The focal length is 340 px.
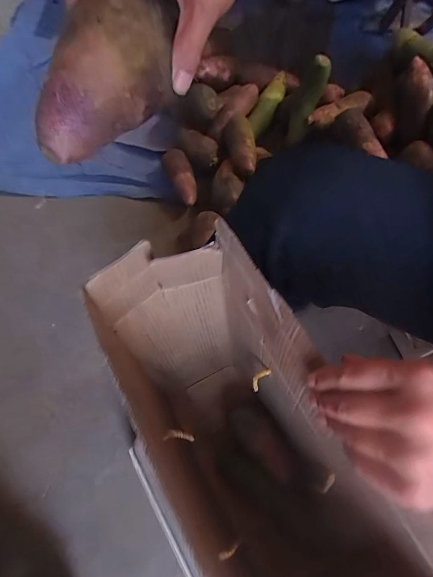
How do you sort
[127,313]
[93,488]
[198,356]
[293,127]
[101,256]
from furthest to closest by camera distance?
[293,127] > [101,256] > [93,488] > [198,356] > [127,313]

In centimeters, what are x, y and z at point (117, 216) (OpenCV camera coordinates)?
(-23.2, -15.3, 93.0)

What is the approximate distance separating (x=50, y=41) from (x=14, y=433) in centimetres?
130.0

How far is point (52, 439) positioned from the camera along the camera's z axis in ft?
2.246

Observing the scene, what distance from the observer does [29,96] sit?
127.8 cm

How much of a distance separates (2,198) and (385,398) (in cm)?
113.4

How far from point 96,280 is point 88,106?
113mm

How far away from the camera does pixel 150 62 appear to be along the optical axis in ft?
0.973

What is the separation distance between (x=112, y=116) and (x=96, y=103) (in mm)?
15

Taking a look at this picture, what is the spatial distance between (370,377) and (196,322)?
11.59 inches

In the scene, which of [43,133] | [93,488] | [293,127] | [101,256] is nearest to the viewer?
[43,133]

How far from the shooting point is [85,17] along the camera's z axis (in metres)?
0.275

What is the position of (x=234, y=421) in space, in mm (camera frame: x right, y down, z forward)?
(28, 208, 489)

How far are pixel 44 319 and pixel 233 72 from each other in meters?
0.830

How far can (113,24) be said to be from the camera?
10.88 inches

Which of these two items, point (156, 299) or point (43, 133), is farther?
point (156, 299)

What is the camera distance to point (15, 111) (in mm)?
1238

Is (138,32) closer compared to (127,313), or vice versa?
(138,32)

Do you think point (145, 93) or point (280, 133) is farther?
point (280, 133)

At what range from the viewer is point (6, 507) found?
64.6 centimetres

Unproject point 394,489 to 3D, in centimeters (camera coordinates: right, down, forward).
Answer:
(9.3, 10.6, 15.2)

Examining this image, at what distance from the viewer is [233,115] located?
38.92 inches

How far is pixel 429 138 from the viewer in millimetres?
741
